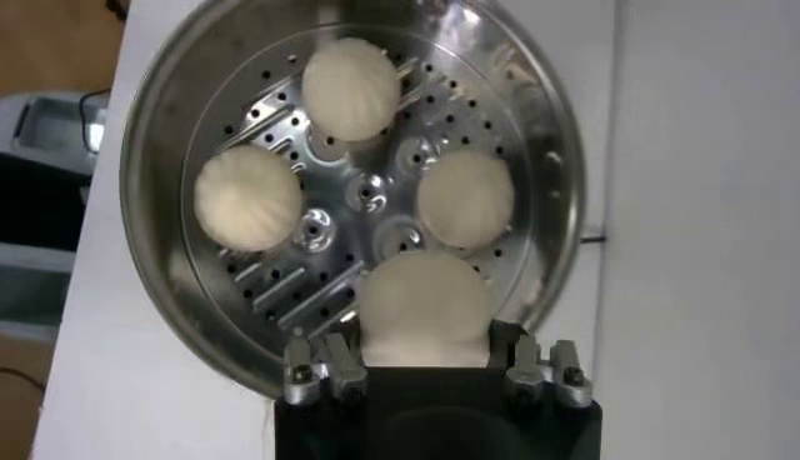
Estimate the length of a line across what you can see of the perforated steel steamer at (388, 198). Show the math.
Actual span ~ 29.3 cm
Opposite edges: (121, 198), (583, 198)
Span in the image = 583 - 121 = 462 px
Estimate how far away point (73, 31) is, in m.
1.20
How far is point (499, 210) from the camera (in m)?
0.30
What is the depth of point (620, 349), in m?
0.45
